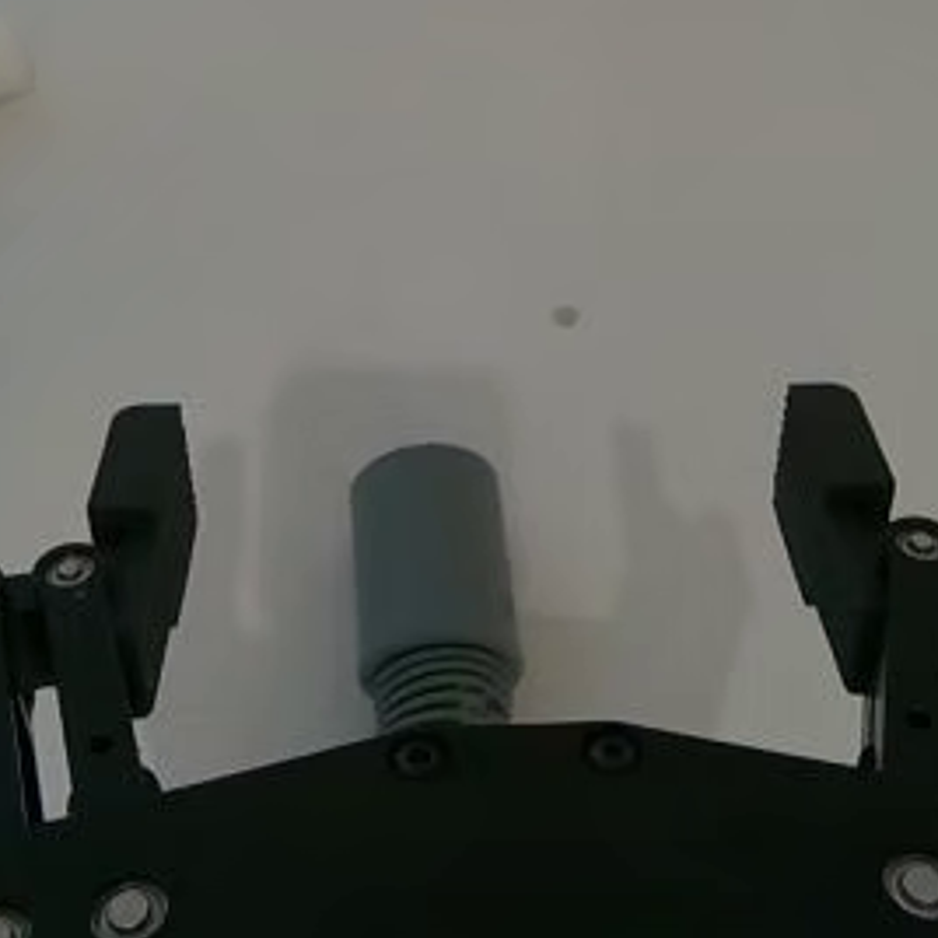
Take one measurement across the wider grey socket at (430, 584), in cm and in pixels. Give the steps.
Physical size ≈ 2.5 cm
Edge pixels: (354, 589), (511, 579)
Size in pixels = √((511 - 354)² + (589 - 579)²) = 157 px
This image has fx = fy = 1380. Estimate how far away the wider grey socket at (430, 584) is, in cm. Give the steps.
Depth = focal length · physical size / size in pixels = 1380 · 2.5 / 157 = 22.0 cm
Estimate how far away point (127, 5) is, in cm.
34.1
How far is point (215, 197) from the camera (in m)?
0.303
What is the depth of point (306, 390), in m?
0.274
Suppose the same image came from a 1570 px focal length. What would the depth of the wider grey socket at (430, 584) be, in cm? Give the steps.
Depth = focal length · physical size / size in pixels = 1570 · 2.5 / 157 = 25.0 cm
